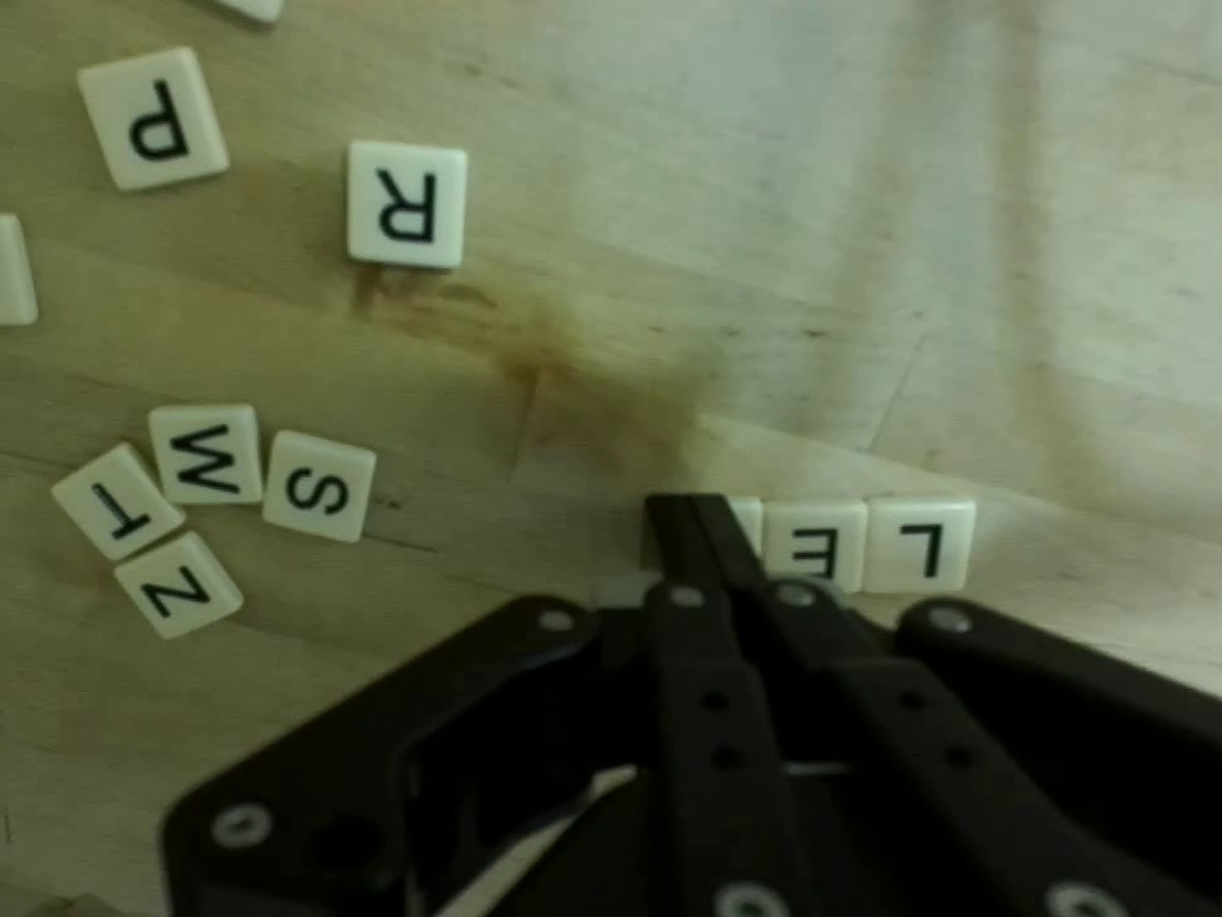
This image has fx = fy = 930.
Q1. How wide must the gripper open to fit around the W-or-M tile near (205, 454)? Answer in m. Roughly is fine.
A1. About 0.02 m

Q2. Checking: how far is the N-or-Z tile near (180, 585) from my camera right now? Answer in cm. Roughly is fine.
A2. About 18 cm

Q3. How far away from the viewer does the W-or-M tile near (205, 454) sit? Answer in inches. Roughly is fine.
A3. About 7 in

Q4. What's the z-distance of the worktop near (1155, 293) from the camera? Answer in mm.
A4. About 152 mm

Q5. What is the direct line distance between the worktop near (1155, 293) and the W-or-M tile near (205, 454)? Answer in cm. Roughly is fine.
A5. About 16 cm

